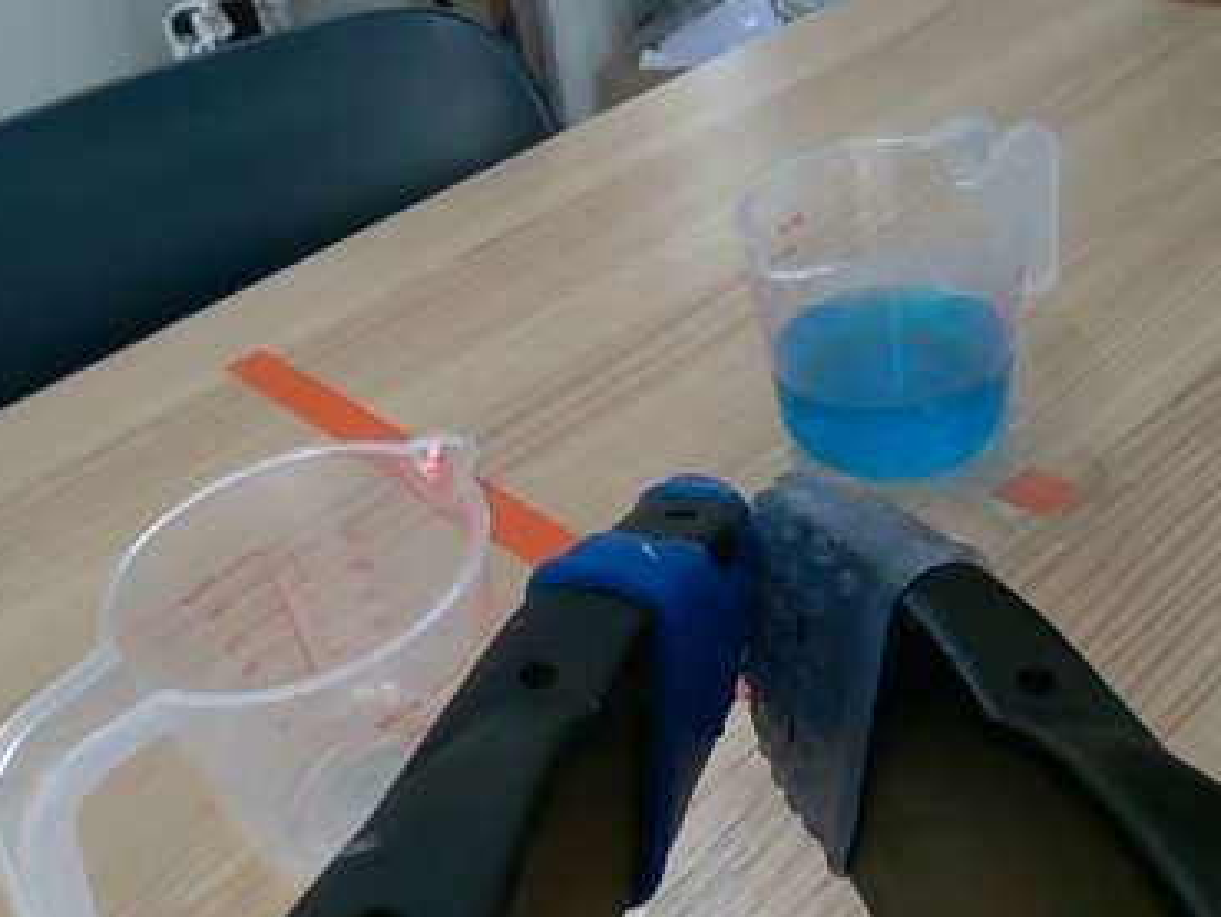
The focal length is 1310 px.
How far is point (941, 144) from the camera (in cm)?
43.2
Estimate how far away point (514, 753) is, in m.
0.072
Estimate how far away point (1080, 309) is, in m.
0.495
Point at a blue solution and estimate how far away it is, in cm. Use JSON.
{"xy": [888, 372], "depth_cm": 39.6}
